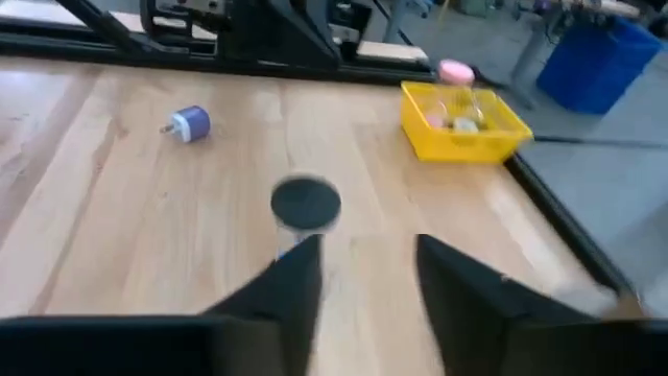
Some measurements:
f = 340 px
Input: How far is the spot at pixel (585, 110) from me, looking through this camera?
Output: I'd say 2658 millimeters.
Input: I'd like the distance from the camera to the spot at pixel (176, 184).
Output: The depth is 337 millimeters.
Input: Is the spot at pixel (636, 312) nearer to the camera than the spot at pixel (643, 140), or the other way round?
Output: Looks like the spot at pixel (636, 312).
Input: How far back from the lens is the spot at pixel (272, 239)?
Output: Maybe 313 millimeters.
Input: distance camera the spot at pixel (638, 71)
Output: Approximately 2456 millimeters.
